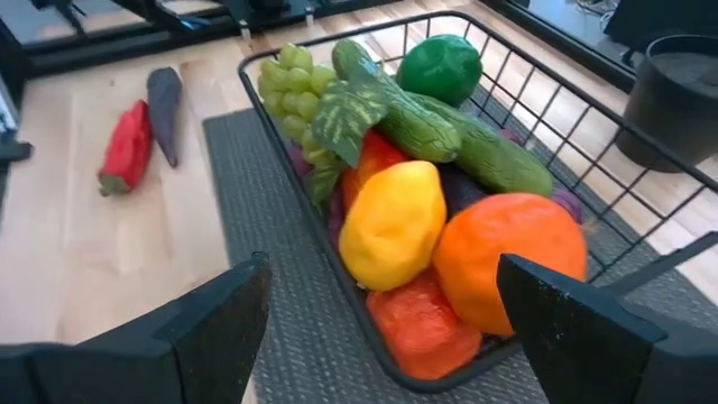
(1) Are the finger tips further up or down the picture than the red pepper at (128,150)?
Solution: Down.
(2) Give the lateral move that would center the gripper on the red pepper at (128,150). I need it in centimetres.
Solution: 25.1 centimetres left.
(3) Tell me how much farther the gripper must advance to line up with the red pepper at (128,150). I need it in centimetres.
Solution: Around 27.7 centimetres.
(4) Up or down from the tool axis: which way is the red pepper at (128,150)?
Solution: Down.
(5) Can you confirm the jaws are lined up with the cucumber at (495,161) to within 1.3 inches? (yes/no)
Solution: No.
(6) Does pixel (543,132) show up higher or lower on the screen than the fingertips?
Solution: Higher.
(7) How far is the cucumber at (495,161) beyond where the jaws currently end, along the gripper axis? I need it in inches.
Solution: Around 5.5 inches.
